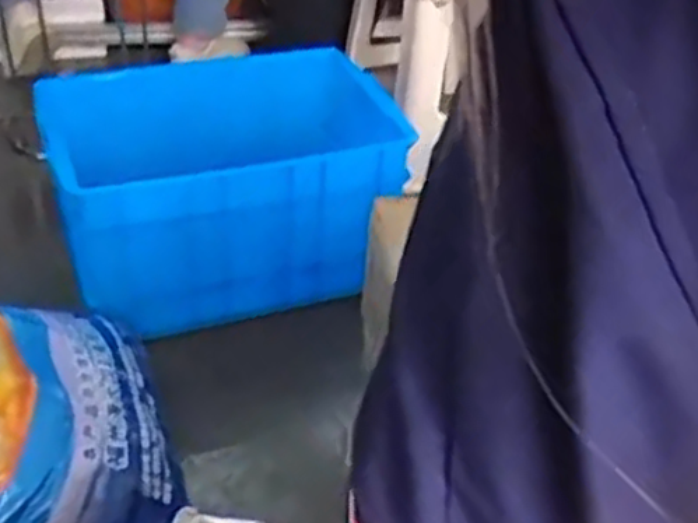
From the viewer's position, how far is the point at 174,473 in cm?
98.4

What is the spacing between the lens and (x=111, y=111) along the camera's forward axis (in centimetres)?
140.9

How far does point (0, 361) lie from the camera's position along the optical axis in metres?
0.927

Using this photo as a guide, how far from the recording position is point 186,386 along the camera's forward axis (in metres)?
1.297

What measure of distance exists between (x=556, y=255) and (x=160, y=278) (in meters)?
1.152

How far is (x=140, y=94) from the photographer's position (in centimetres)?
146.7

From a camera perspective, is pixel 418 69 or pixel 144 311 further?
pixel 418 69

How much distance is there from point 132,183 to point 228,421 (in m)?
0.360

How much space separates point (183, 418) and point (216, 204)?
31.0 centimetres

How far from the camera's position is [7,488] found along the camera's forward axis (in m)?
0.869

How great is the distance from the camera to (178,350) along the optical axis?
1331 millimetres

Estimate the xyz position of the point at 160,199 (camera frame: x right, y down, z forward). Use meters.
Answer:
(-0.266, -0.088, 1.261)

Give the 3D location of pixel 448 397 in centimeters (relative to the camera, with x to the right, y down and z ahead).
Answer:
(2.7, 3.8, 24.6)

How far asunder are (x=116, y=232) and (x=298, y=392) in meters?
0.347

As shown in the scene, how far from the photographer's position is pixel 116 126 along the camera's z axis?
1381 mm

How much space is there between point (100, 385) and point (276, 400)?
36.1 centimetres

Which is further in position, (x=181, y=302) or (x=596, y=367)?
(x=181, y=302)

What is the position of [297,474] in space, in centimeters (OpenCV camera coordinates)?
(-7.0, 28.8, 120.7)

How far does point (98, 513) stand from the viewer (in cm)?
90.9

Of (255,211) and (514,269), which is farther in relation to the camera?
(255,211)

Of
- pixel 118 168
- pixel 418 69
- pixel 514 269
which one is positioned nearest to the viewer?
pixel 514 269

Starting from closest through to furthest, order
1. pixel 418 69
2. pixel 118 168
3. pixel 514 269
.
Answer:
1. pixel 514 269
2. pixel 118 168
3. pixel 418 69

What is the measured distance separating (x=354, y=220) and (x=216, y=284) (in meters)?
0.242
